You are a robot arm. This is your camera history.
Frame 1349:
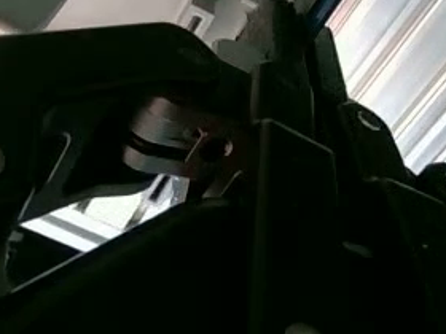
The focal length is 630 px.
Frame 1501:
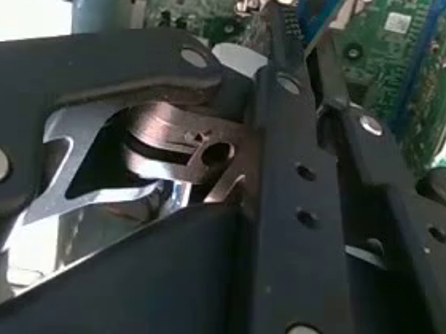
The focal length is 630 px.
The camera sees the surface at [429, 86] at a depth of 0.336 metres.
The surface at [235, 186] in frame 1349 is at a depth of 0.101 metres.
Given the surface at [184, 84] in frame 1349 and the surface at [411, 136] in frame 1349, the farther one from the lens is the surface at [411, 136] in frame 1349.
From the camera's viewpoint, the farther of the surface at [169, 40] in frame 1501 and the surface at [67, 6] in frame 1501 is the surface at [67, 6] in frame 1501.
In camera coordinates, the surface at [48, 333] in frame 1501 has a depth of 0.067 metres.
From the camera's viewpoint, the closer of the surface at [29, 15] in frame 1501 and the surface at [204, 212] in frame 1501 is the surface at [204, 212] in frame 1501.
